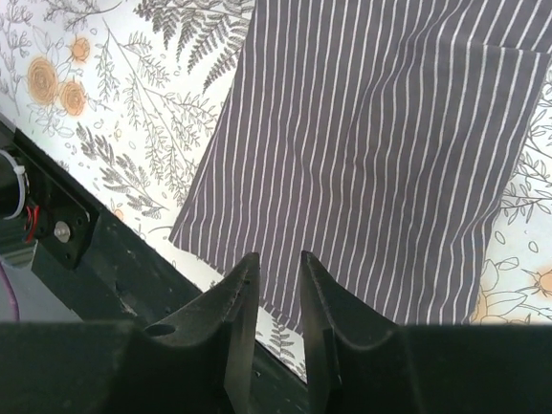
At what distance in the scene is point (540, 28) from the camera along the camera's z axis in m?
0.170

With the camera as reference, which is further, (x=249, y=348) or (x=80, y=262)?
(x=80, y=262)

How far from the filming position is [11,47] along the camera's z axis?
0.337m

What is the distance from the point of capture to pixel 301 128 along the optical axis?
8.98 inches

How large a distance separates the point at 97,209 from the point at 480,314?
0.988 feet

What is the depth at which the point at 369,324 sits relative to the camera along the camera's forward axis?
0.077m

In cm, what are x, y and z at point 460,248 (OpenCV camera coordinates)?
(9.9, 2.2, 19.8)

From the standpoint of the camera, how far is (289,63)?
225 millimetres

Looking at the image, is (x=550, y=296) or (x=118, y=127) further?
(x=118, y=127)

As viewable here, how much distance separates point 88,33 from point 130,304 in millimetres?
222

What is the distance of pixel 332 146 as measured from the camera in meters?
0.221

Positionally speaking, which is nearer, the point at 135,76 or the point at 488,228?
the point at 488,228

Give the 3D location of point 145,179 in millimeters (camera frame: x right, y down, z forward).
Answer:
(-100, -21, 291)

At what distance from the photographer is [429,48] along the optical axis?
0.628 ft

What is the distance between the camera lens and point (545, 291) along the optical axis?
0.186m

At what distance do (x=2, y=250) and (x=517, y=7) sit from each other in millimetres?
484

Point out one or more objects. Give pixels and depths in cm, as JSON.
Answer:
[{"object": "underwear", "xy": [387, 122], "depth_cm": 20.6}]

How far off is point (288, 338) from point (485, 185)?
0.519 ft
